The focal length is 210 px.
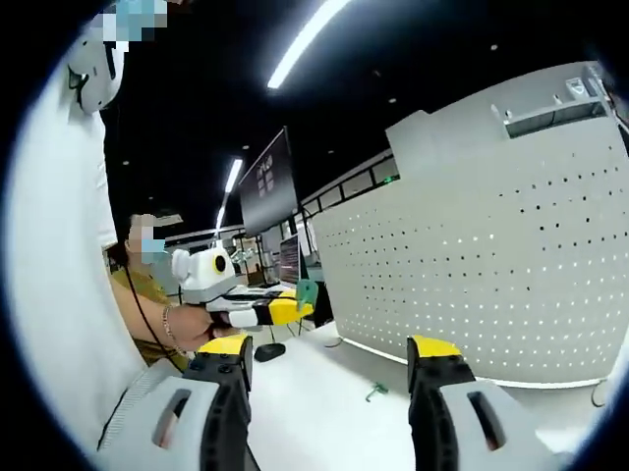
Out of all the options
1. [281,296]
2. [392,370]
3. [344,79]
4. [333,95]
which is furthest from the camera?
[333,95]

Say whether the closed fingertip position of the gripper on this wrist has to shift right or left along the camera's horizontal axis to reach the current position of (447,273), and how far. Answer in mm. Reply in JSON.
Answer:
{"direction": "right", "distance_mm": 177}

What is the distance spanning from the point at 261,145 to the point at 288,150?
256.8 centimetres

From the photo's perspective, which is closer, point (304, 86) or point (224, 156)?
point (304, 86)

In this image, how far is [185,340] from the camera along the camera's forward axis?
0.211m

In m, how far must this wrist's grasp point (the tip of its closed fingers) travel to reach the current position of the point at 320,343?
0.515

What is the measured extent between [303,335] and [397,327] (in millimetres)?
390

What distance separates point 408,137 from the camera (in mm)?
2638

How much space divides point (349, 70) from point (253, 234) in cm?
208.5

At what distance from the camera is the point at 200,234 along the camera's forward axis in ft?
16.477

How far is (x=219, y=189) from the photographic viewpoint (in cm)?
382.2

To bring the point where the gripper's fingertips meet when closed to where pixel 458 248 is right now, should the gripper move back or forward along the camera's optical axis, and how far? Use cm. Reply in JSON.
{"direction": "forward", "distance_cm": 13.5}

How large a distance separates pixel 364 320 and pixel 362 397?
19.9 centimetres

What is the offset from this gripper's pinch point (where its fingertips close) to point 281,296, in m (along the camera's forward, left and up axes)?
(0.117, 0.066, -0.013)

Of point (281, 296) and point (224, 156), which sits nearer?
point (281, 296)

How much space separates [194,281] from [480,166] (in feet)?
1.320

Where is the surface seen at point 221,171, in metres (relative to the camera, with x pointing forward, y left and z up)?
(3.214, 1.865, 1.250)

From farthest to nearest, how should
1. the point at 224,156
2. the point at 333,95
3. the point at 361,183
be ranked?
1. the point at 361,183
2. the point at 224,156
3. the point at 333,95

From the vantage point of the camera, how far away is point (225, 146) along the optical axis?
2622 millimetres

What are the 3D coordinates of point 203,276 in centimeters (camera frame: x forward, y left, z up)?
(22.4, 15.2, -4.3)

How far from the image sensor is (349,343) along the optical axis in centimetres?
53.7

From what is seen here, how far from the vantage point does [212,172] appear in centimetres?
316.3

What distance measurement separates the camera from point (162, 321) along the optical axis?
0.204 meters

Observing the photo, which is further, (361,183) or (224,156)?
(361,183)

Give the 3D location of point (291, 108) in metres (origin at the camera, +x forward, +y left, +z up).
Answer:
(2.244, 0.450, 1.705)

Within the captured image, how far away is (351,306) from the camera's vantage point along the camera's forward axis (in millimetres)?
504

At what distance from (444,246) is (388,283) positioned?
0.473ft
